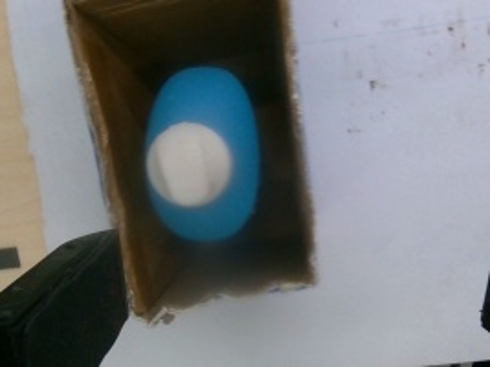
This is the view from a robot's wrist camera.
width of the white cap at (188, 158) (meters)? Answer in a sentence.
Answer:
Edge to edge, the white cap at (188, 158) spans 0.033m.
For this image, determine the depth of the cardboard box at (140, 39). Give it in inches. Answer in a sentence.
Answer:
In camera coordinates, the cardboard box at (140, 39) has a depth of 9.4in.
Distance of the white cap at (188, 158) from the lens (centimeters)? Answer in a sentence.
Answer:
The estimated depth of the white cap at (188, 158) from the camera is 14.8cm.
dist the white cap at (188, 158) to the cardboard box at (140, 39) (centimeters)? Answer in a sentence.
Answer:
distance from the white cap at (188, 158) to the cardboard box at (140, 39) is roughly 13.5cm
